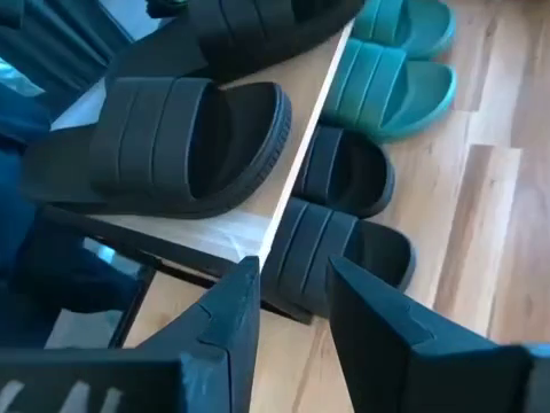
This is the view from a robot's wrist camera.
As the wrist camera sees it, which direction, left or right, brings the gripper toward contact with the green slide near x=390, y=92?
right
Should a rope on the textured footbed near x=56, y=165 be pulled leftwards to centre it in the frame?
no
Would the black slide near x=177, y=155 need a longer hook than the green slide near x=390, y=92 to pull it in to the camera?
no
Approaching the green slide near x=390, y=92 to sweep it apart from the textured footbed: come at it from the right or left, in camera terms?
left
Does the black slide near x=177, y=155 appear somewhere other than right of the photo's centre?
yes
